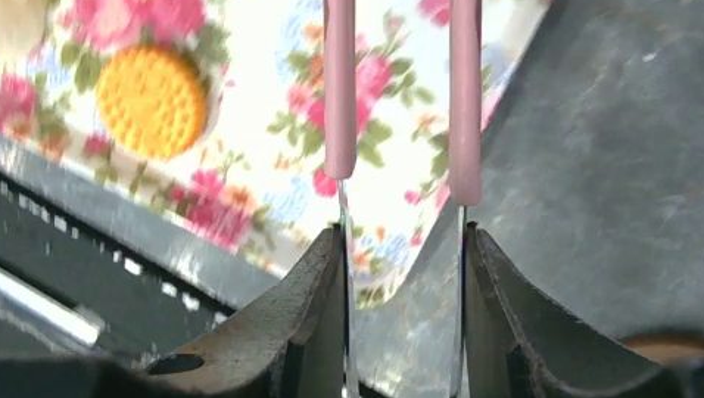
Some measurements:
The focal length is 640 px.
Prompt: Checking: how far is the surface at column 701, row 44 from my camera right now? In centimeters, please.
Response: about 21.5 centimeters

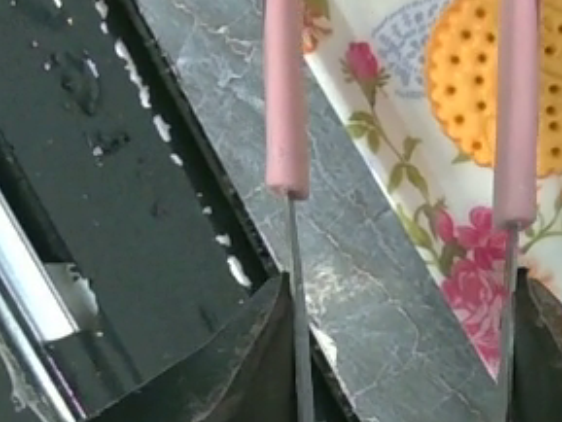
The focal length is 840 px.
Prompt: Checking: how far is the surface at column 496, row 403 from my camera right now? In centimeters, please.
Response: about 21.8 centimeters

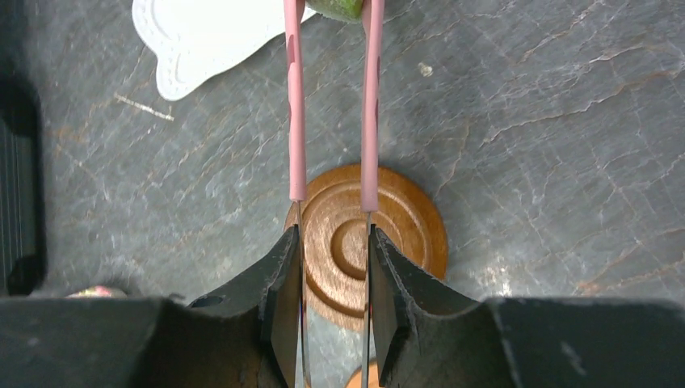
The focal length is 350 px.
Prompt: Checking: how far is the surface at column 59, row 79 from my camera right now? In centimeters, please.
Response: about 32.4 centimeters

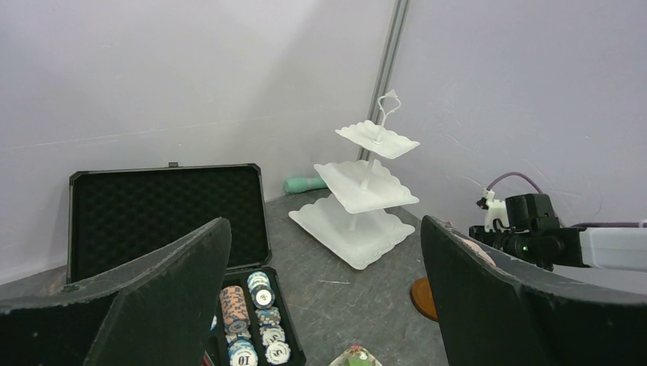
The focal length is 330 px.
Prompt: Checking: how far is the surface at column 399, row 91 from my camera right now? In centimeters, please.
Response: about 96.6 centimeters

